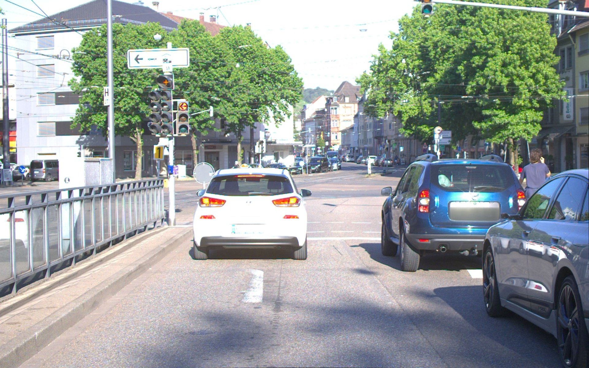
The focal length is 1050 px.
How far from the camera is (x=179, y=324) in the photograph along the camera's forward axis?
33.2ft

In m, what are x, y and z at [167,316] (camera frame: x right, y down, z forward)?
(-1.26, 1.37, 10.58)

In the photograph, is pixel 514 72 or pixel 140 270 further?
pixel 514 72

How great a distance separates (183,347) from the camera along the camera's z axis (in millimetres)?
8780

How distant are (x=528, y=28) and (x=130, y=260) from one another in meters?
61.0

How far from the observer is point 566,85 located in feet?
244

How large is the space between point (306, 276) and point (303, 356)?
6.02 m

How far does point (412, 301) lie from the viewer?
11723 millimetres

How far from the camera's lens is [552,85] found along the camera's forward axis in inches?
2913

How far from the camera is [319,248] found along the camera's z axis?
63.6 feet

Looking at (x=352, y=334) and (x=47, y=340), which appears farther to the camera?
(x=352, y=334)

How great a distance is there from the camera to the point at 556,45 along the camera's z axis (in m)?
72.7

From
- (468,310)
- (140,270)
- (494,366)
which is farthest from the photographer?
(140,270)

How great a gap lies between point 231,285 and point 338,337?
4.21 metres

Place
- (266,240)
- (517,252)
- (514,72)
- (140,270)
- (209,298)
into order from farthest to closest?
(514,72) > (266,240) > (140,270) > (209,298) > (517,252)

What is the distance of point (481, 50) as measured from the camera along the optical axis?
75.0m

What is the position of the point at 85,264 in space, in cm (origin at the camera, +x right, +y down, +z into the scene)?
(-267, 108, 1357)

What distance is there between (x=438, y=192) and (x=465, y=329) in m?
4.53

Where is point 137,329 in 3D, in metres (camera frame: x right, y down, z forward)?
(-1.44, 1.37, 9.78)

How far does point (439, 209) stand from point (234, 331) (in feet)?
17.2

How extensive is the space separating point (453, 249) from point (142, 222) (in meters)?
6.33

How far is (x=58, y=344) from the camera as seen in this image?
29.0 ft

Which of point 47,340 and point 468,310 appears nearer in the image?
point 47,340
